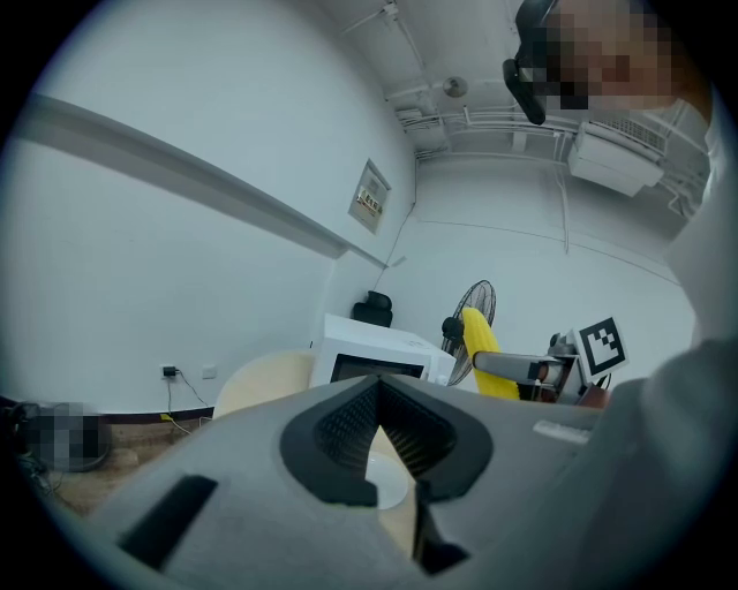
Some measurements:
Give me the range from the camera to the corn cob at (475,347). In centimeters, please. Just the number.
20.8
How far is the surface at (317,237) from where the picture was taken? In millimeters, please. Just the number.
1272
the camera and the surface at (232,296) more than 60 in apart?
No.
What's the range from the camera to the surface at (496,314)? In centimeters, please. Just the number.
144.2
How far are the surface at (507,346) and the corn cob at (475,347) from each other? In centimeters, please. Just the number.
164.1
